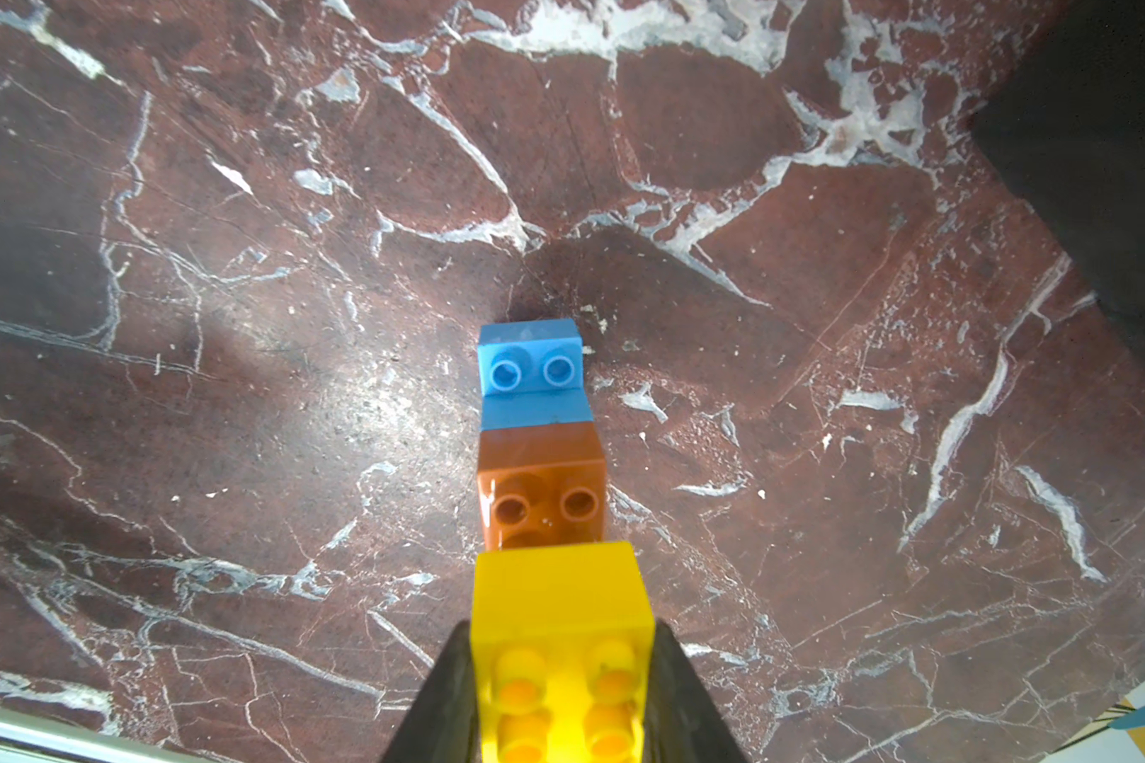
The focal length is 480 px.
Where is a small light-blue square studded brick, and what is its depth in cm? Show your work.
Pixel: (530, 354)
Endpoints: (479, 361), (581, 353)
Apparent size = sqrt((581 - 479)**2 + (361 - 353)**2) = 102 px
Physical size ~ 3.1 cm
Depth = focal length * physical size / apparent size = 480 * 3.1 / 102 = 14.6 cm
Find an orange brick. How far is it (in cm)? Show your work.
Pixel: (544, 466)
Endpoints: (480, 491), (605, 480)
Apparent size = sqrt((605 - 480)**2 + (491 - 480)**2) = 125 px
Physical size ~ 3.0 cm
Depth = focal length * physical size / apparent size = 480 * 3.0 / 125 = 11.5 cm
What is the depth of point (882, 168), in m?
0.193
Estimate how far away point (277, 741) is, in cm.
27.6
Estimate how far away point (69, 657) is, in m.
0.239
